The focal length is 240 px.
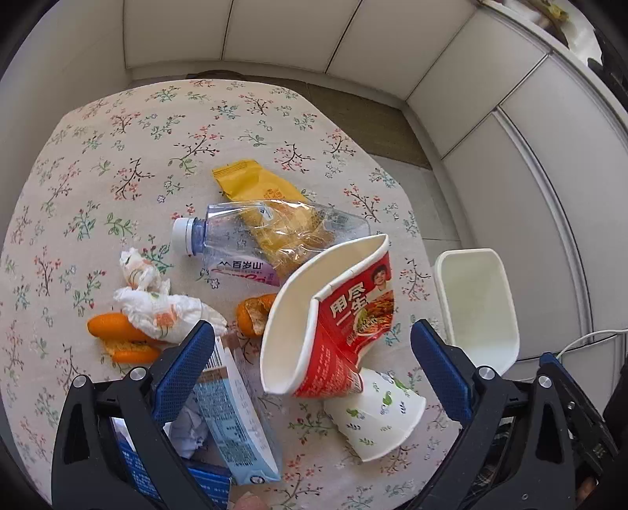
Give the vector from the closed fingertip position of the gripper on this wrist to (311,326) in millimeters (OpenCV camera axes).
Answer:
(-1, 6, 9)

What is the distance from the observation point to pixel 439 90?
2.287ft

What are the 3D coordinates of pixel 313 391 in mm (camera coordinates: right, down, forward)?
(0, 83, 133)

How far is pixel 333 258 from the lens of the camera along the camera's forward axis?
0.179 metres

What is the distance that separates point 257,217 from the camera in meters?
0.208

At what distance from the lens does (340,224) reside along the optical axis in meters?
0.249

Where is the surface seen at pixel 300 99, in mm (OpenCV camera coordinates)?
(-23, -264, 347)

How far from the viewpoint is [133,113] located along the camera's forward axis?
0.741 ft

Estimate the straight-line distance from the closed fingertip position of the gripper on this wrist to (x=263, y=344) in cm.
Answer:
3.6

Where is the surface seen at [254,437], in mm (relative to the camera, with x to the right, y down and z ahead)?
(-40, 122, 126)

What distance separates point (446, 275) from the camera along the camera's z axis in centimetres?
41.4

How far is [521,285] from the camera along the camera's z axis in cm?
49.0

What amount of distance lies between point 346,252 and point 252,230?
3.27 inches

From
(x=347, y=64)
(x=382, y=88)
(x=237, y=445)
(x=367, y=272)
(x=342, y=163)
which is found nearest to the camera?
(x=237, y=445)

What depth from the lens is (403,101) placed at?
35.76 inches

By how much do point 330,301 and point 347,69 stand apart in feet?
3.189

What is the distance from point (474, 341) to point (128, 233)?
2.053ft

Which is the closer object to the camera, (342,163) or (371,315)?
(371,315)

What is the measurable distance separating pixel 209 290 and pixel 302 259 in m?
0.090

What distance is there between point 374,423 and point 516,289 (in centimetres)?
62.0

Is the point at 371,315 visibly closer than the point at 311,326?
No

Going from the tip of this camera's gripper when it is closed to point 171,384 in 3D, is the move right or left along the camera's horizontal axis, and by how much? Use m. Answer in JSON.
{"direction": "left", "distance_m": 0.049}

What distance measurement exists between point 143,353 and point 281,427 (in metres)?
0.137

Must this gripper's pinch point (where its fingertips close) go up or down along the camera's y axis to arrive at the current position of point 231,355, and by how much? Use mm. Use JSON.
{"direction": "down", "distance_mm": 31}

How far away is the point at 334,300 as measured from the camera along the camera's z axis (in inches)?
6.75

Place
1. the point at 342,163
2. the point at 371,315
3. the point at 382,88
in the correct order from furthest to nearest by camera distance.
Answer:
the point at 382,88 → the point at 342,163 → the point at 371,315

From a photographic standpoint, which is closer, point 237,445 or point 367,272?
point 237,445
